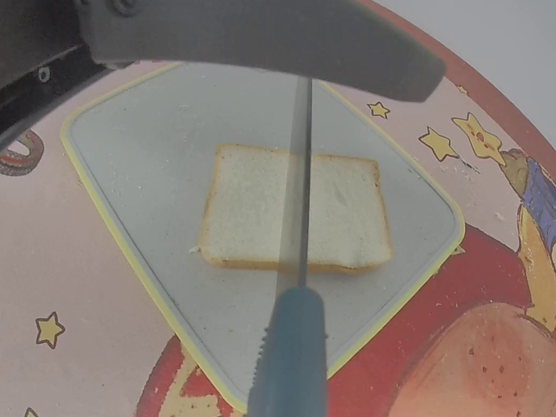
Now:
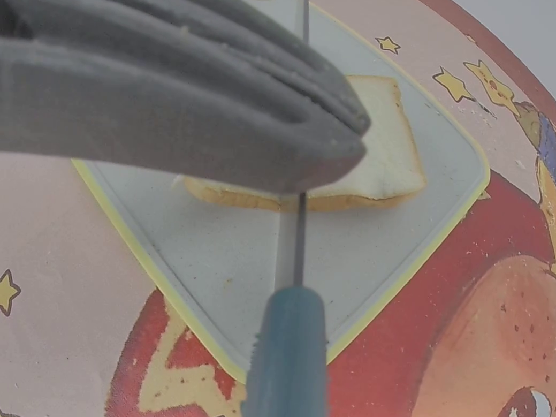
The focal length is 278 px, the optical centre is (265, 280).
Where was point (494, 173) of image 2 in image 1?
[470, 228]
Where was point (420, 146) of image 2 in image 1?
[398, 211]
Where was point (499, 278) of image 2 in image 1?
[468, 325]
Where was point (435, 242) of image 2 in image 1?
[405, 297]
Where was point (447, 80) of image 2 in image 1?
[433, 140]
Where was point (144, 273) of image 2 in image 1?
[165, 321]
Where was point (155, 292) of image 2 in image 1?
[173, 337]
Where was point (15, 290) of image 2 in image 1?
[60, 329]
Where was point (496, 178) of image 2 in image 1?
[473, 232]
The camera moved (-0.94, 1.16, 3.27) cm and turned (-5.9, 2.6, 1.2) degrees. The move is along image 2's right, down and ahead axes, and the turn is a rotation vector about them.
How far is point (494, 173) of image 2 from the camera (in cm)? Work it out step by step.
In image 1: (470, 228)
Lens distortion: too large to triangulate
Depth by eye: about 14.9 cm
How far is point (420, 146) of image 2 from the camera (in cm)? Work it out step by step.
In image 1: (398, 211)
Lens distortion: too large to triangulate
Depth by eye: about 13.8 cm
